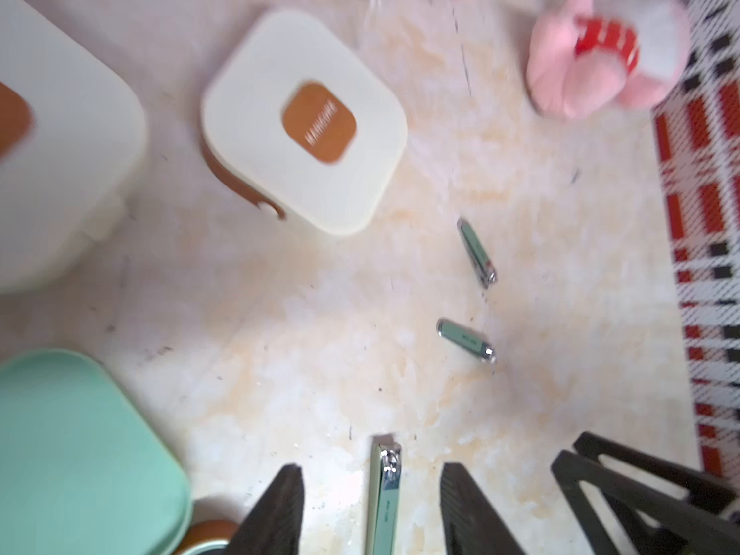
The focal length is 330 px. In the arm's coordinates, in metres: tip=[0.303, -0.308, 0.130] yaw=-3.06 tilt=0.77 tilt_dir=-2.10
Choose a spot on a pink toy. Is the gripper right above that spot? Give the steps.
Pink toy: at (578, 68)
Spot straight below the gripper: (273, 412)
Gap right in the picture ≈ 0.225 m
Gap up in the picture ≈ 0.247 m
Picture right, in the arm's axes = (cos(yaw), sin(yaw)) = (cos(-3.06), sin(-3.06)) = (-0.997, -0.082)
Picture up, in the arm's axes = (-sin(yaw), cos(yaw)) = (0.082, -0.997)
Move = gap right × picture right + gap up × picture up = 0.225 × (-0.997, -0.082) + 0.247 × (0.082, -0.997) = (-0.204, -0.265) m
Target = tip + move = (0.303, -0.308) + (-0.204, -0.265) = (0.099, -0.573) m
Length of the move = √((-0.204)² + (-0.265)²) = 0.334 m
Lined up (within 0.02 m)? 0.334 ≥ 0.02, so no
